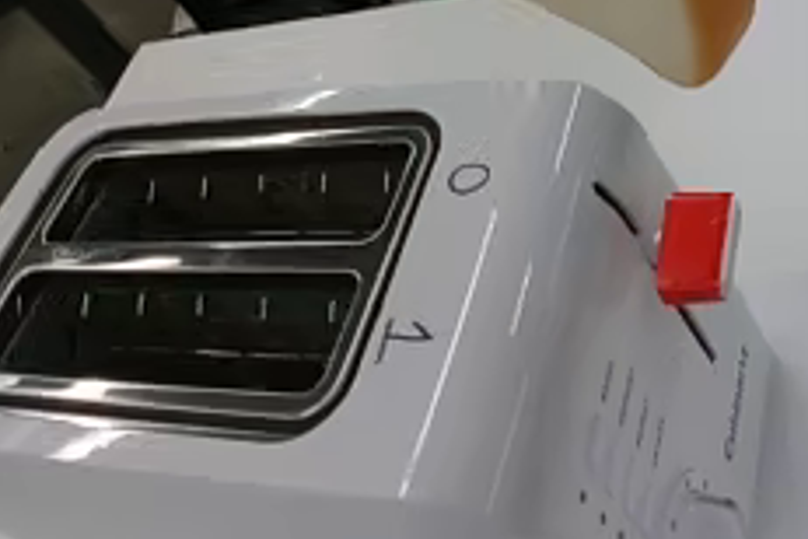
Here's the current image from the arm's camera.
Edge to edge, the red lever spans 2.1 cm.
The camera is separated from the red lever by 30.8 cm.
